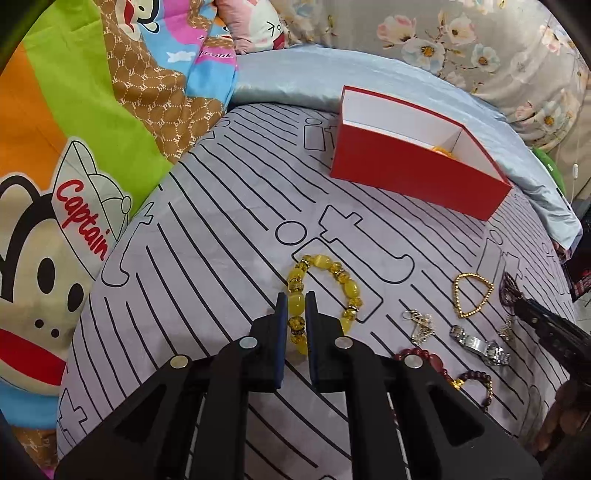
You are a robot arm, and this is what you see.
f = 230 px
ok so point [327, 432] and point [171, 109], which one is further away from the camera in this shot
point [171, 109]
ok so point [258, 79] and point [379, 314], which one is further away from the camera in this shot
point [258, 79]
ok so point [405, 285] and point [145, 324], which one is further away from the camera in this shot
point [405, 285]
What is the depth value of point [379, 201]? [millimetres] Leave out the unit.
221
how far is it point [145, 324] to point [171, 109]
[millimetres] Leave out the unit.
330
